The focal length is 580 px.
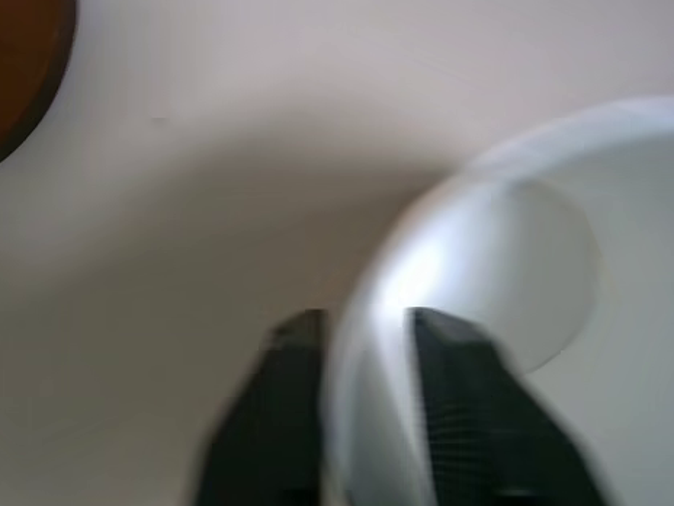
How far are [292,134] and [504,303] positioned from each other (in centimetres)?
7.2

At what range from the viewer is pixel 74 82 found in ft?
0.516

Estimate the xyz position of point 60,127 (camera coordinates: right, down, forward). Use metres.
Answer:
(-0.078, -0.035, 0.157)

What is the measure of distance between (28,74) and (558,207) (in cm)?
13.5

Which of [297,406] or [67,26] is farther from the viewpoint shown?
[67,26]

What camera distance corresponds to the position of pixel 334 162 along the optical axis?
0.160m

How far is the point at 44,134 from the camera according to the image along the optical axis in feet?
0.515

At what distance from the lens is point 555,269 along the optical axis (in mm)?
138

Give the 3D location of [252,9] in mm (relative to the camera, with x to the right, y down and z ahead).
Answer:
(-23, -67, 159)

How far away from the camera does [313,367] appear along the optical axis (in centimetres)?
7.5

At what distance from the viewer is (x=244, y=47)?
0.522 feet

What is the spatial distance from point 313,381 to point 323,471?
1.2 centimetres

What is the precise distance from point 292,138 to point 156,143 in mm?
38

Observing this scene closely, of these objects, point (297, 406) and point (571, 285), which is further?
point (571, 285)

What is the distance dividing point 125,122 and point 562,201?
4.55 inches

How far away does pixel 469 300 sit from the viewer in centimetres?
13.9

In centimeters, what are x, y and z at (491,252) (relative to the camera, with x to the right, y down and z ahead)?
(3.6, 0.0, 13.7)

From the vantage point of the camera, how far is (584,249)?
0.136 m

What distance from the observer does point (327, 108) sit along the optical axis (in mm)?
160

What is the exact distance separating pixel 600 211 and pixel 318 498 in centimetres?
9.4
